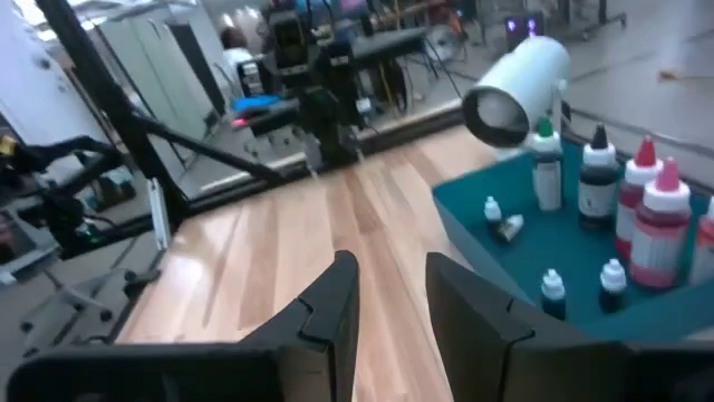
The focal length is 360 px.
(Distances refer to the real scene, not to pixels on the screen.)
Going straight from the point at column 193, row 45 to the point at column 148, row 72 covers 3.2 feet.
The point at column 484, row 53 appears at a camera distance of 13.8 feet.
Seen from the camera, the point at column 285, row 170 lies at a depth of 2.7 feet.
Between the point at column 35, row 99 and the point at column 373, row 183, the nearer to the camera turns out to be the point at column 373, row 183.
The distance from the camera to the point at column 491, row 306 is 0.2 feet.
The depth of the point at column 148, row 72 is 12.3 feet.
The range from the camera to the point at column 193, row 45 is 14.7 feet.
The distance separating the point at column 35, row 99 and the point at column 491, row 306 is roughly 14.2 feet.
